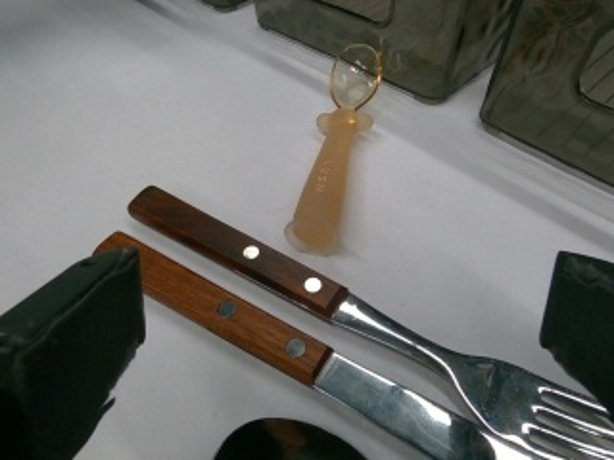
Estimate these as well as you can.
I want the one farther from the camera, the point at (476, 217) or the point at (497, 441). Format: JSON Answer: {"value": "point at (476, 217)"}
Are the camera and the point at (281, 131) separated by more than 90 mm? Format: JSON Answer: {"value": true}
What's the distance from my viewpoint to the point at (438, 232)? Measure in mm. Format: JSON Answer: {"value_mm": 165}
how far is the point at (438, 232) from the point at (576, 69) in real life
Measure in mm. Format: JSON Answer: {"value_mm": 79}
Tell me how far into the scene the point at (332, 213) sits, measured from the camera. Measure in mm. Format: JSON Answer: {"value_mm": 160}
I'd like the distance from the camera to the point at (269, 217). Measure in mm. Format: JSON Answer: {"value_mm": 175}
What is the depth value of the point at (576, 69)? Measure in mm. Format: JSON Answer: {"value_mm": 158}
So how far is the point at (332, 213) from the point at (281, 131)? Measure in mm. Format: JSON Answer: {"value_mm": 70}
